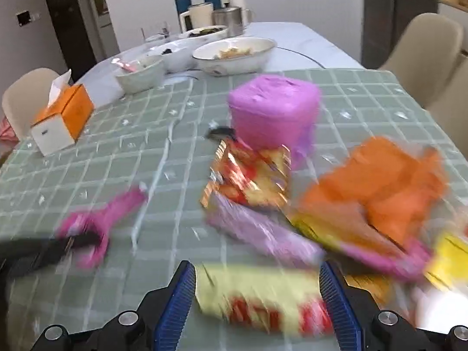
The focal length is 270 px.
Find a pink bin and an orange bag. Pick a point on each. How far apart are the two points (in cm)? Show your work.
Pink bin: pixel (274, 111), depth ≈ 23.7 cm
Orange bag: pixel (395, 186), depth ≈ 22.3 cm
Gap in the image plane ≈ 13.0 cm
Depth gap = 23.7 − 22.3 = 1.4 cm
Straight-line distance = √(gap in the image plane² + depth gap²) = √(13.0² + 1.4²) = 13.1 cm
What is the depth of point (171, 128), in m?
0.394
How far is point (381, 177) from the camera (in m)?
0.245
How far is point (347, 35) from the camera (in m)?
1.668
